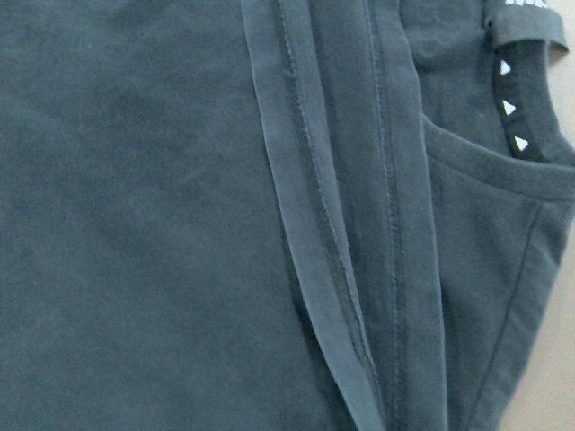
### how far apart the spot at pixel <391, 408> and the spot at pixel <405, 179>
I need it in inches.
It's about 4 inches.

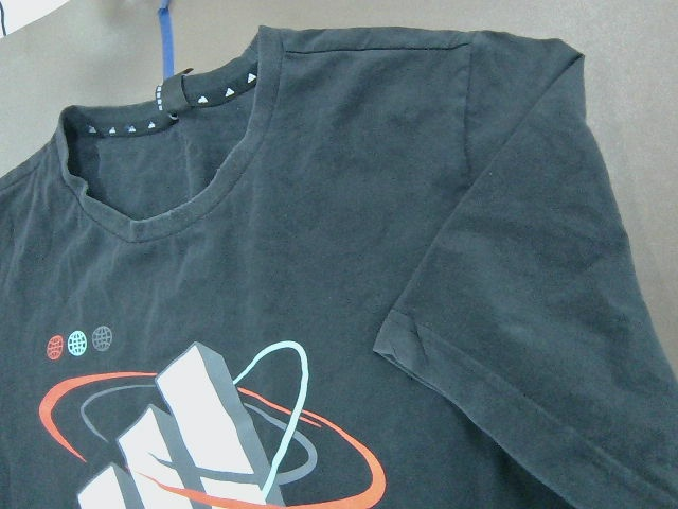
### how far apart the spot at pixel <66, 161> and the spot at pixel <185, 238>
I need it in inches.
It's about 5 inches.

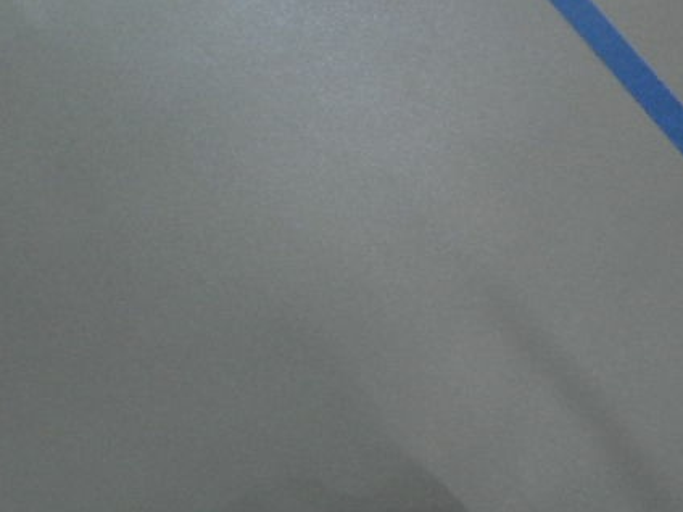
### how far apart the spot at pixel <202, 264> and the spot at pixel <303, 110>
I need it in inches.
It's about 2 inches.

